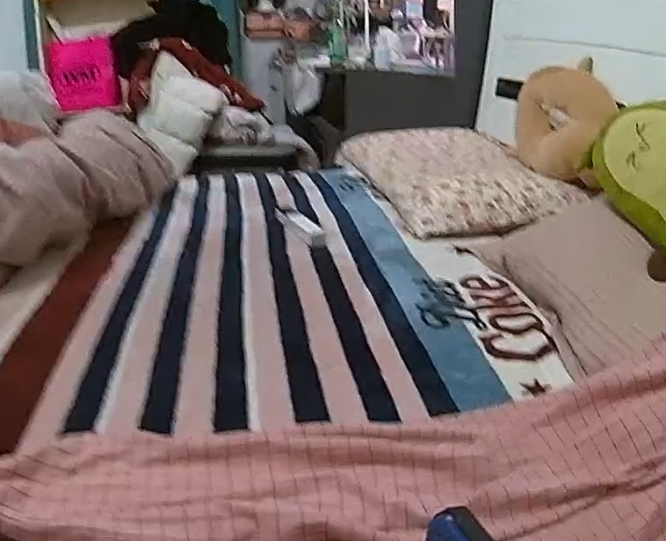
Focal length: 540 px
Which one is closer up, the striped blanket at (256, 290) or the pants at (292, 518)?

The pants

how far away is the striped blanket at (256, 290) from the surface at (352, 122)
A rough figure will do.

36 in

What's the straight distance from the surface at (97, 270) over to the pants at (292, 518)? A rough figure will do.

23 in

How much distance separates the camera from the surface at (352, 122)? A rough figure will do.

59 in

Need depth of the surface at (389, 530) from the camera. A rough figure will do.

13 in

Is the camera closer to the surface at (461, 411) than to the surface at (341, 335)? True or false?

True

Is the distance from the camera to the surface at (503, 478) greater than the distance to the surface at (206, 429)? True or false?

False

